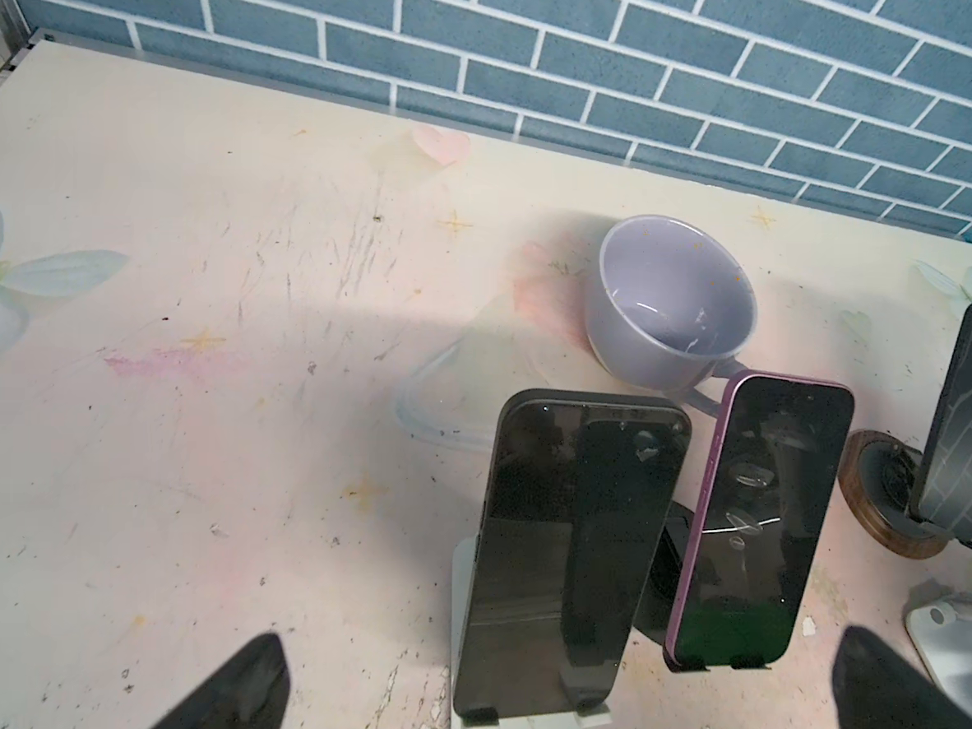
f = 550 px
With a horizontal ruler's zero at the left edge of the photo, which has the larger reading, the purple-rimmed phone @ (761, 521) or the black slab phone @ (574, 545)?

the purple-rimmed phone

Hand placement for shoving the lilac ceramic mug toward the gripper: left or right side of it, from the camera's view?

right

In top-left-origin pixel coordinates, would checking whether the y of the purple-rimmed phone @ (761, 521) exceeds the y of the lilac ceramic mug return true?

yes

In normalised coordinates running from -1 at the right edge to +1 at the left edge, is the lilac ceramic mug's horizontal coordinate negative or positive?

negative

